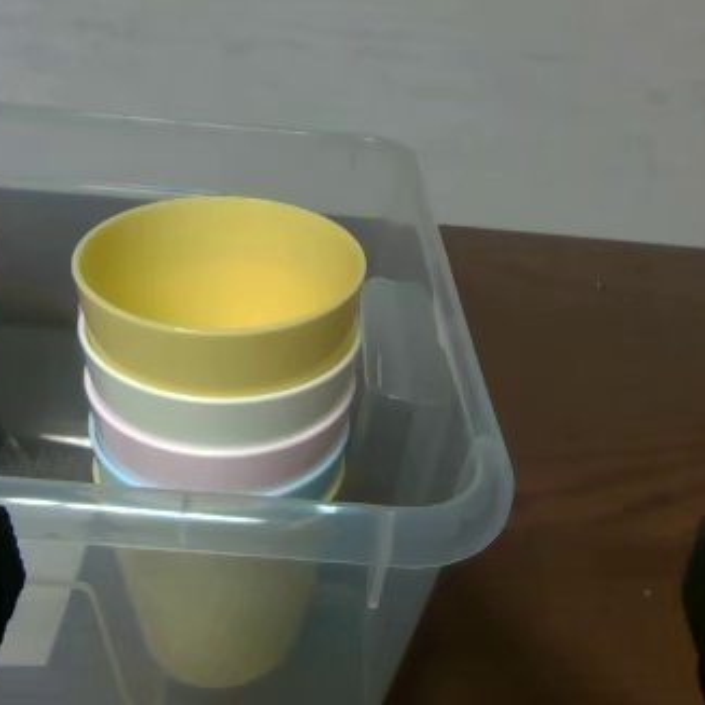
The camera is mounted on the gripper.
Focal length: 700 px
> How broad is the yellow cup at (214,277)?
0.066 m.
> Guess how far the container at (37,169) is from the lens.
0.371 m.
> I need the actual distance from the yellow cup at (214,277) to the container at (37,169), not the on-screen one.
0.210 m.
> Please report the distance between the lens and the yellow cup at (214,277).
0.214 m.
